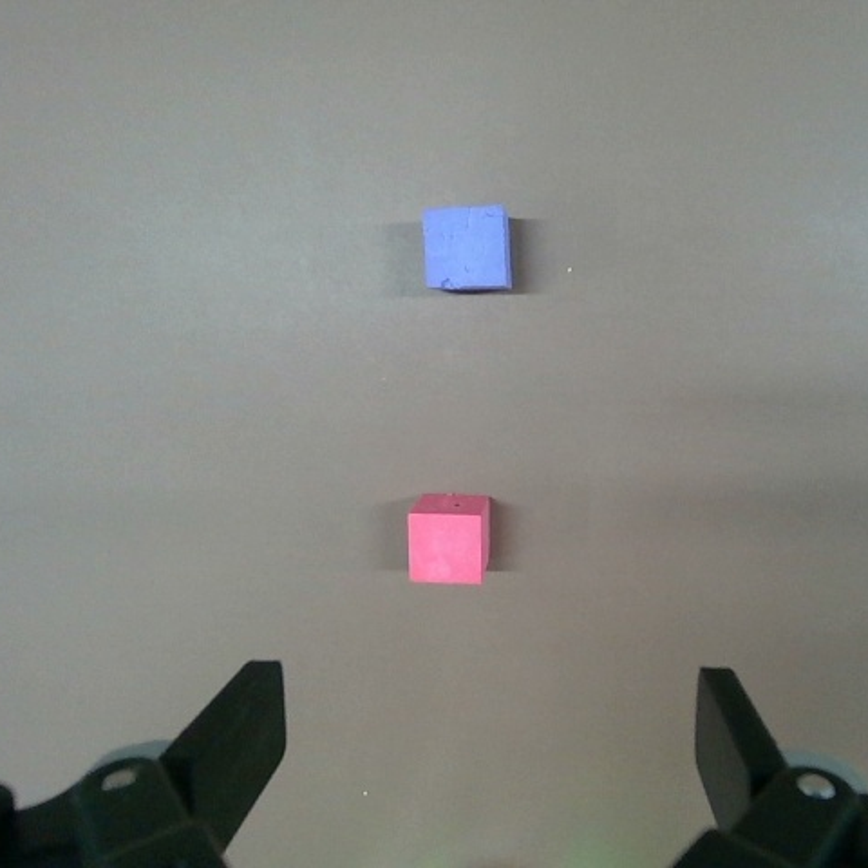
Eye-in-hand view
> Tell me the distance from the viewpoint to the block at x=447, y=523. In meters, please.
0.566
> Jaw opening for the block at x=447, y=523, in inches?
2.5
